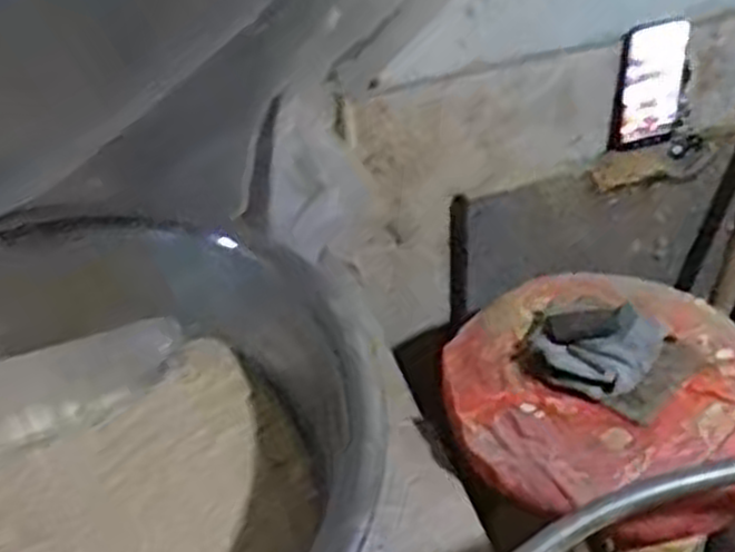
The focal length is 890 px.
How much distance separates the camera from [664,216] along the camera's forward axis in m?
1.204

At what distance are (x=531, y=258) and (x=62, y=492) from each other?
2.130ft

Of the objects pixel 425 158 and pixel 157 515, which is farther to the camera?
pixel 425 158

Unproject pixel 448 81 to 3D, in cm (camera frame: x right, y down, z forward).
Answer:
(9.1, -21.9, 100.1)

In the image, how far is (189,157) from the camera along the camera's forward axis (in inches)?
38.71

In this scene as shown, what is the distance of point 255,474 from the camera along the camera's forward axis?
2.795 feet

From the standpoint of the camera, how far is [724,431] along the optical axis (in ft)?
2.797

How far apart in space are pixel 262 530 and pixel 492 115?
1.772 ft

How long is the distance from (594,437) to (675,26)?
1.681 ft

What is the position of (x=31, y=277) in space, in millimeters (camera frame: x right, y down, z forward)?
(-376, 2, 977)

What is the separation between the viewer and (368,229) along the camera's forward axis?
106.6 centimetres

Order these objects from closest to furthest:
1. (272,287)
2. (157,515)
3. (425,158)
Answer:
1. (157,515)
2. (272,287)
3. (425,158)

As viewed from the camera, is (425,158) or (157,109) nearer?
(157,109)

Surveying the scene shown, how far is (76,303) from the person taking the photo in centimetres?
100.2

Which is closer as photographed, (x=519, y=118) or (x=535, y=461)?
(x=535, y=461)

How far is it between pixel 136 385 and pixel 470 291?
46.1cm

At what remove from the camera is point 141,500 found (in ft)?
2.744

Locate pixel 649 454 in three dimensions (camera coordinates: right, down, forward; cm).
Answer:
(25.8, 16.4, 83.5)

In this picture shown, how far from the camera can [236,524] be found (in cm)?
81.9

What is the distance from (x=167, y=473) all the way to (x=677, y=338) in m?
0.523

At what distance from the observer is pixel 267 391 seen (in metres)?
0.907

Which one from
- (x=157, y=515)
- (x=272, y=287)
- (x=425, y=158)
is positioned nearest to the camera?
(x=157, y=515)

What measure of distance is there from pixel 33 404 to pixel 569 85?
27.74 inches
